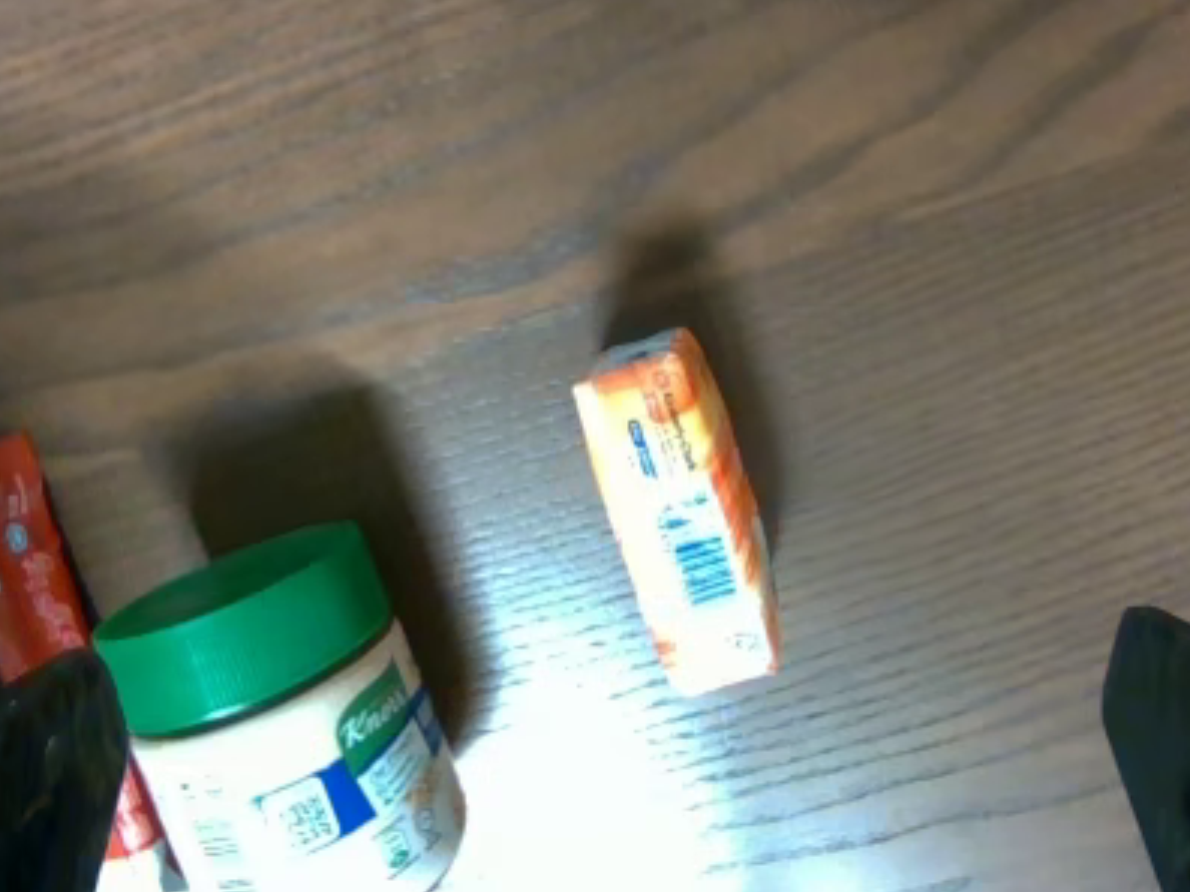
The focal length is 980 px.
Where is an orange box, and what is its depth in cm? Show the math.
Pixel: (662, 449)
Endpoints: (617, 534), (749, 492)
Span in pixels = sqrt((749 - 617)^2 + (534 - 492)^2) = 139 px
Actual span: about 3.0 cm
Distance from the camera = focal length * actual span / span in pixels = 980 * 3.0 / 139 = 21.2 cm
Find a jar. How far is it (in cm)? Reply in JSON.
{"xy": [286, 737], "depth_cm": 20.9}
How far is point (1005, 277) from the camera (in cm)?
24.8
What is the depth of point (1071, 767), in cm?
26.3
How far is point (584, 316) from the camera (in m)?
0.26
